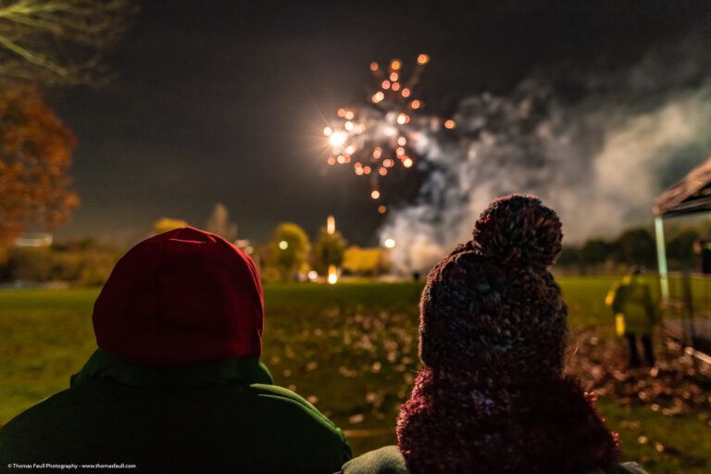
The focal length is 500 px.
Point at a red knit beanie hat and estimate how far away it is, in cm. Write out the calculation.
Pixel: (181, 301)
Endpoints: (94, 310), (261, 293)
Apparent size = sqrt((261 - 94)^2 + (310 - 293)^2) = 168 px
Physical size: about 22.6 cm
Distance = focal length * physical size / apparent size = 500 * 22.6 / 168 = 67.3 cm
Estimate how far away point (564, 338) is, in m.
0.595
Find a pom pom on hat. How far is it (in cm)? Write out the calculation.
Pixel: (518, 231)
Endpoints: (475, 225), (561, 239)
Apparent size = sqrt((561 - 475)^2 + (239 - 225)^2) = 87 px
Physical size: about 10.2 cm
Distance = focal length * physical size / apparent size = 500 * 10.2 / 87 = 58.6 cm
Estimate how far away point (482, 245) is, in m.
0.592
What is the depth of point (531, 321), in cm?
57.3
